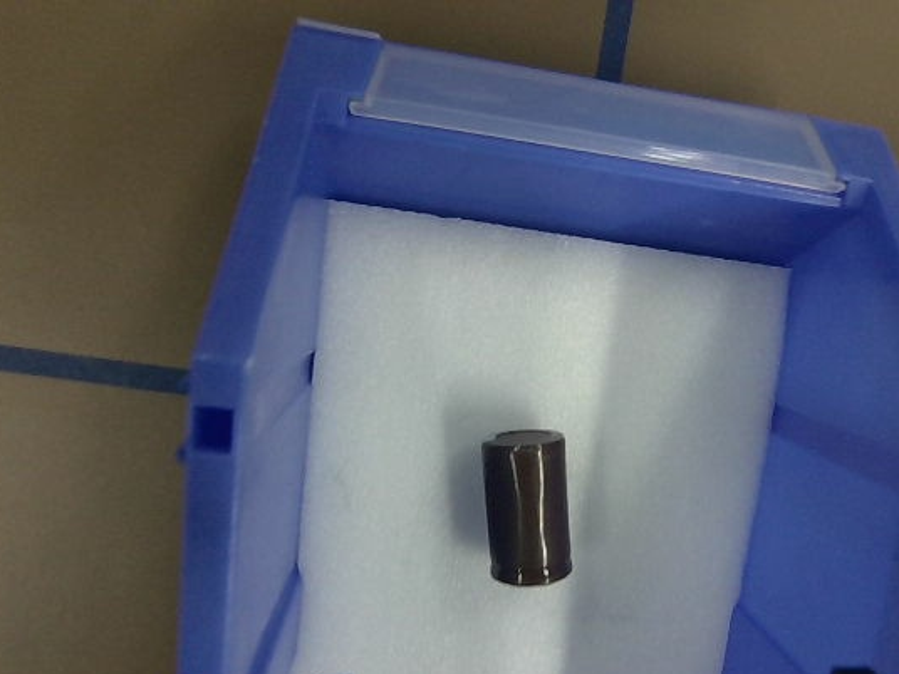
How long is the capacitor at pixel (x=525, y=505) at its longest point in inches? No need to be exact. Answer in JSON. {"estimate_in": 2}
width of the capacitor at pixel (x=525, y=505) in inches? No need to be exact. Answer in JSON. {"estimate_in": 1}
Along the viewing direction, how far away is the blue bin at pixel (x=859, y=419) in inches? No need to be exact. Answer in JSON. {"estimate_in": 10}
